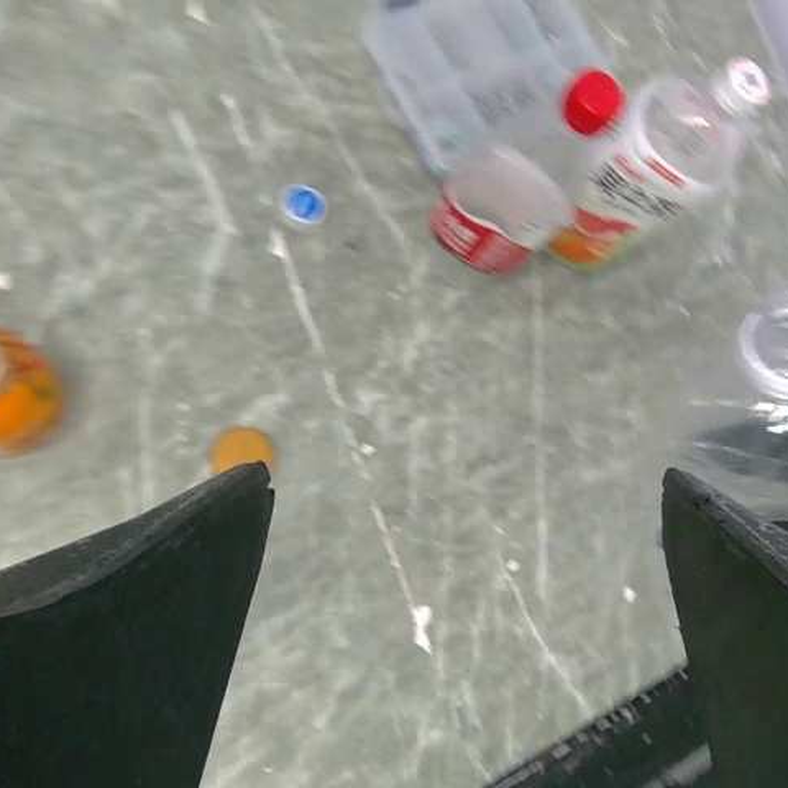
Operator: Would nudging the white-labelled bottle at (645, 166) rightward in the camera's view give it more room from the red-labelled bottle at (498, 214)?
Robot: yes
Operator: Suppose the picture is reflected across a vertical line. Would the white-labelled bottle at (645, 166) then sit to the right or left of the blue cap at (302, 204)?
Robot: left
Operator: If the wrist camera were rolled a full turn about its viewing axis before the shot, which side of the red cap at (591, 100) would the blue cap at (302, 204) appear on, left or right?
Robot: left
